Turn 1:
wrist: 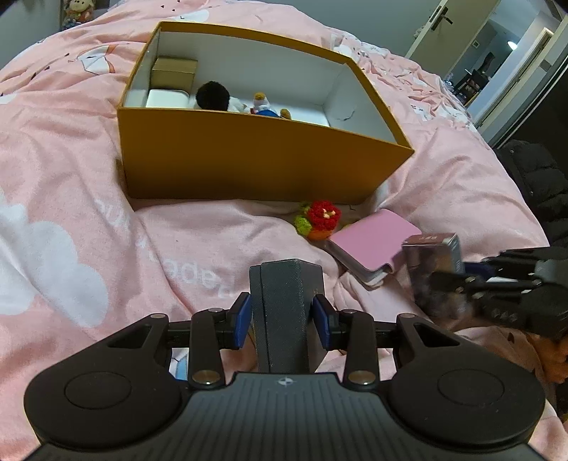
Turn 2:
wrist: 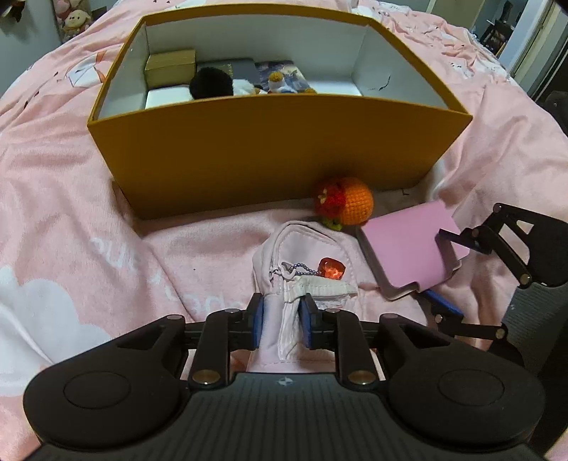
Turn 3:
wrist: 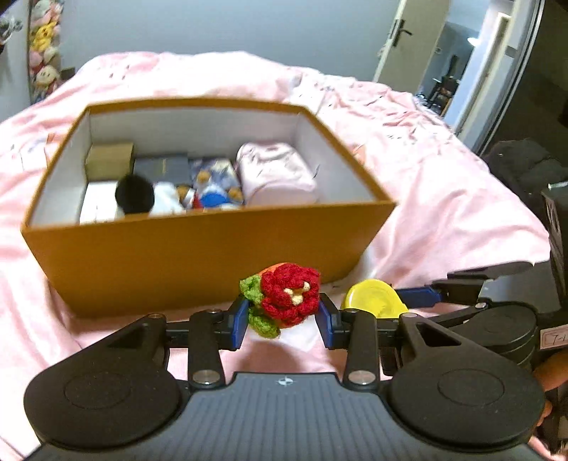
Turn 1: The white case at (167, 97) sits 28.2 centimetres from the camera.
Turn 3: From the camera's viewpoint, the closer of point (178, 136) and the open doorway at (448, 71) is point (178, 136).
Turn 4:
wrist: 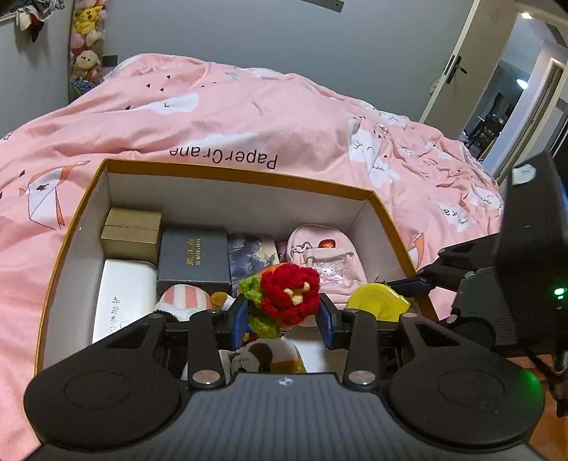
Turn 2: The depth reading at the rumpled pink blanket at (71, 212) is 14.6 centimetres.
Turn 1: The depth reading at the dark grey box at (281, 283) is 13.7 centimetres.
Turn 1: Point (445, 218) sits 28.1 centimetres from the camera.
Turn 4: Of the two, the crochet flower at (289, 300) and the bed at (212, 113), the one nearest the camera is the crochet flower.
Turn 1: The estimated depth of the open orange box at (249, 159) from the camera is 23.3 centimetres.
